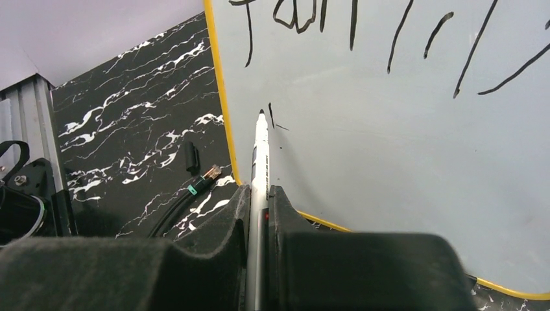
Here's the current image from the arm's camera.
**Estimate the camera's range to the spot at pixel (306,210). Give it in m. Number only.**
0.267

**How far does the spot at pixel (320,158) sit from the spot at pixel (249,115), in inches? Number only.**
2.7

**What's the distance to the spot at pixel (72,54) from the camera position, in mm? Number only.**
518

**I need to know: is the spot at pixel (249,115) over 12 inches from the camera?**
nope

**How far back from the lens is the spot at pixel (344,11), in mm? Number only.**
151

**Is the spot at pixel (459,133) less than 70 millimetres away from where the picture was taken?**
nope

